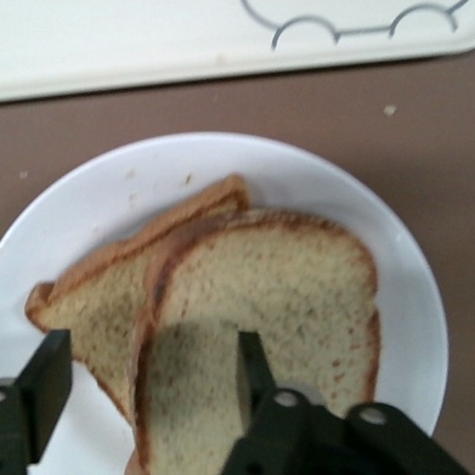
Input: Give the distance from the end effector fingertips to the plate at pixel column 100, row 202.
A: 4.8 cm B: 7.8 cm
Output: B
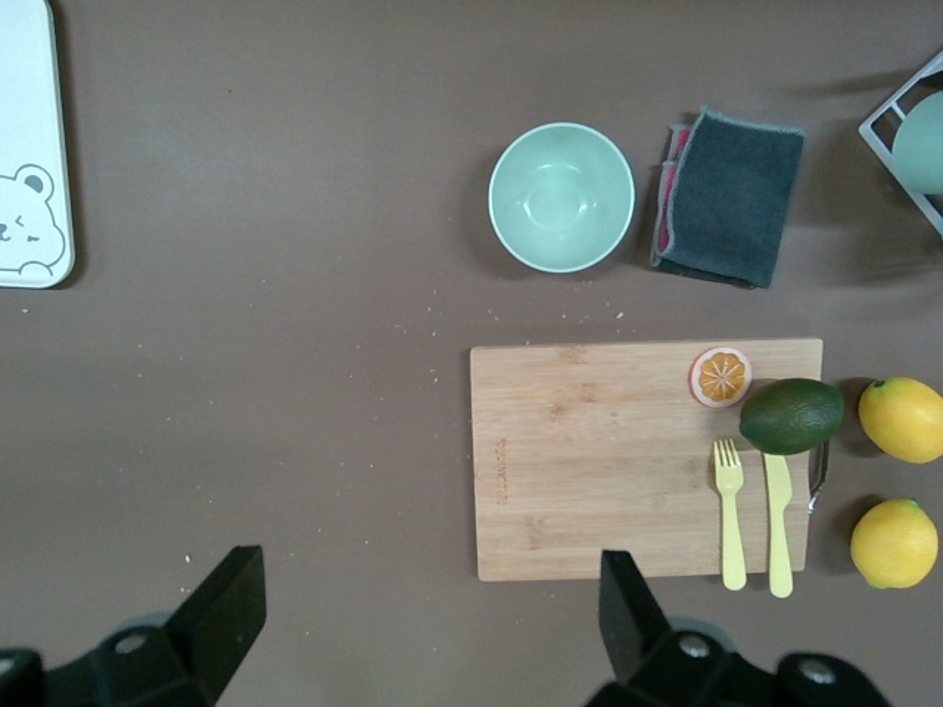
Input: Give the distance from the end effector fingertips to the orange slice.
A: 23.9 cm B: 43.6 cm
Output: B
